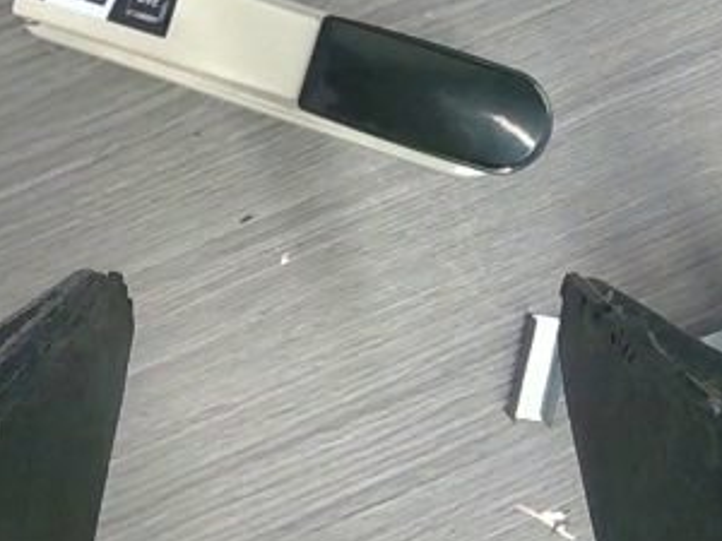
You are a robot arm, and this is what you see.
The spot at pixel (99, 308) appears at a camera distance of 0.133 meters.
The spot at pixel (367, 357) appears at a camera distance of 0.305 meters.
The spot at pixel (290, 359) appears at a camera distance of 0.303 meters.
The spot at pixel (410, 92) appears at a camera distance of 0.233 meters.
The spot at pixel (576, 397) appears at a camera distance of 0.140 meters.
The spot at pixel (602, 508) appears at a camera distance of 0.127 meters.
